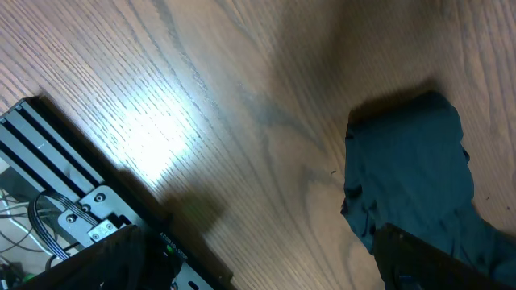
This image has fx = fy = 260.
Q: The dark fabric near (409, 184) on the left side of the tool? Write 1 for yes and 0 for no.
A: 0
Q: From the fingertips, how far forward (along the gripper axis) is the dark fabric near (409, 184)? (in inches) A rough figure will do.
A: 6
